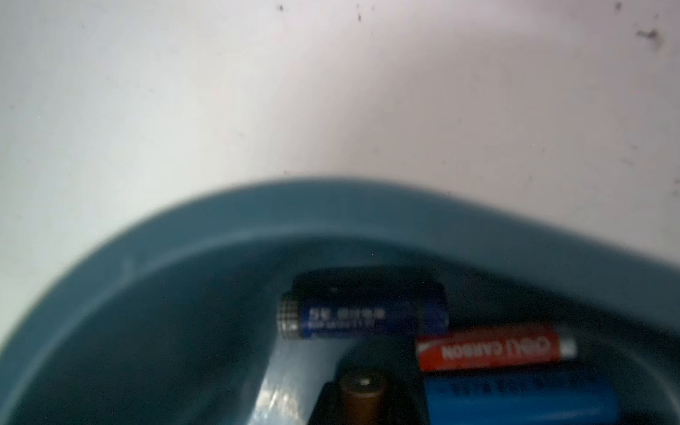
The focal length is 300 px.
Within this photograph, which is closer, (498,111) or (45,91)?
(498,111)

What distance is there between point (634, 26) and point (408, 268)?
0.085 meters

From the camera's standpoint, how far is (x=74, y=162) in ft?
0.341

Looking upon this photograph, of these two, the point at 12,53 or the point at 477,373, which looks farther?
the point at 12,53

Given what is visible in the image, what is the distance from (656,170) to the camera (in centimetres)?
7.8

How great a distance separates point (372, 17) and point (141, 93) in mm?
74

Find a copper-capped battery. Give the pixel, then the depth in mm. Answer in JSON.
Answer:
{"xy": [363, 406], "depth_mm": 78}

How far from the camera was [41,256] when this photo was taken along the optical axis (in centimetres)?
10.7

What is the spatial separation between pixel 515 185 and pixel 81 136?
135mm

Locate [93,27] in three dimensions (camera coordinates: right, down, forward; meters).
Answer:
(-0.077, -0.054, 0.101)

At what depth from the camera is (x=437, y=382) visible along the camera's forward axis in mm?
79

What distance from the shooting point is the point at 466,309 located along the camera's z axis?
3.31 inches

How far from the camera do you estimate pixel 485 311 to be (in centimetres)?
8.3

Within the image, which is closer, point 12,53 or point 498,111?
point 498,111

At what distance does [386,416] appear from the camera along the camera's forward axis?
81mm

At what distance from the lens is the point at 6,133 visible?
4.22 inches

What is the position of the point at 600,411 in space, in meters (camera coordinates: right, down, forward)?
(0.067, 0.048, 0.071)

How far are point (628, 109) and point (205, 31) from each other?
12.2cm
